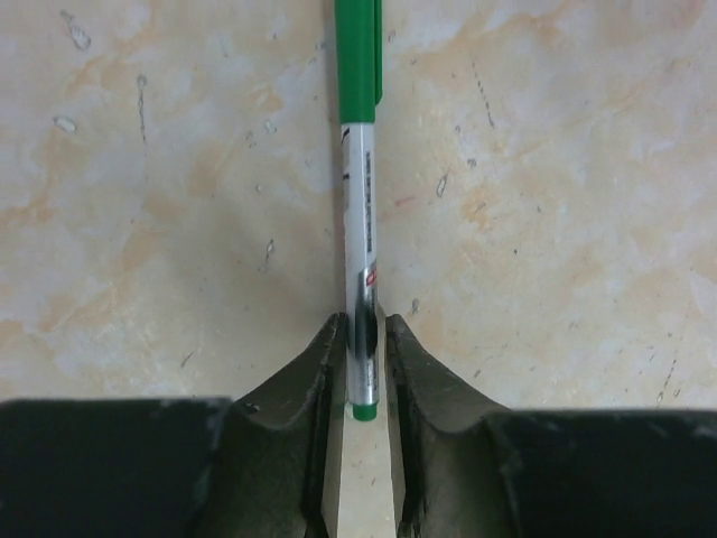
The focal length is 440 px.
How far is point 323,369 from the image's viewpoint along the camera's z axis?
96mm

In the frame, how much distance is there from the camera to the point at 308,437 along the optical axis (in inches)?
2.29

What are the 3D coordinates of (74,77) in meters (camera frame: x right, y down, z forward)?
(-0.083, -0.055, 0.124)

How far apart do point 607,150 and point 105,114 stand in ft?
0.538

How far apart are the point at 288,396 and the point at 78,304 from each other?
9.7cm

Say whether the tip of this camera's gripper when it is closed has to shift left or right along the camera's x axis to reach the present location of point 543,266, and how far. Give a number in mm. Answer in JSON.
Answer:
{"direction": "right", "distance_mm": 65}

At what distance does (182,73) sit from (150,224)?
4.6 cm

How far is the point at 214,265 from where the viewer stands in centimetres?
14.2

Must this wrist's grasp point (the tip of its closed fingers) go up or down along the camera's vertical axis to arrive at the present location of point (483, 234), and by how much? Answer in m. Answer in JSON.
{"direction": "up", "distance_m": 0.031}

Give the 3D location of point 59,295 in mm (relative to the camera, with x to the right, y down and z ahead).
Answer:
(-96, 8, 137)

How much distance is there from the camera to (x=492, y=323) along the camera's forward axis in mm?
162

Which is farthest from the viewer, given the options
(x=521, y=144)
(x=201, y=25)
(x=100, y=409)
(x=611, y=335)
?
(x=611, y=335)

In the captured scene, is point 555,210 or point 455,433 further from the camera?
point 555,210

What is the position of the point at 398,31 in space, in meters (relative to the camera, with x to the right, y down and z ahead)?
(0.010, -0.073, 0.134)

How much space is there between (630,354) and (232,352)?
0.155 metres

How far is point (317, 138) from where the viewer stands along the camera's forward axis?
138 mm

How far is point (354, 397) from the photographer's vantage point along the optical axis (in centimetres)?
15.3

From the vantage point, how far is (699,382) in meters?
0.184

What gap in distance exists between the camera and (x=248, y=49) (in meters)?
0.129

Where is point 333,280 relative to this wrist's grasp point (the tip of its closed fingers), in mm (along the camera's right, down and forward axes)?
(-11, -15, 0)

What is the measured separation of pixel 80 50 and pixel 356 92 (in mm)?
79

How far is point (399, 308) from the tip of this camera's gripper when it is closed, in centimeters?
1.4

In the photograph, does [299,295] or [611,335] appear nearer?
[299,295]

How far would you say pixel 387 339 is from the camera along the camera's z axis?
5.03 inches

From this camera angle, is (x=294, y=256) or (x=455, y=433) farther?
(x=294, y=256)

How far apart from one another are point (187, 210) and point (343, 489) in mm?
119

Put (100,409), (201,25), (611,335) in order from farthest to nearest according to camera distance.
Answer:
1. (611,335)
2. (201,25)
3. (100,409)
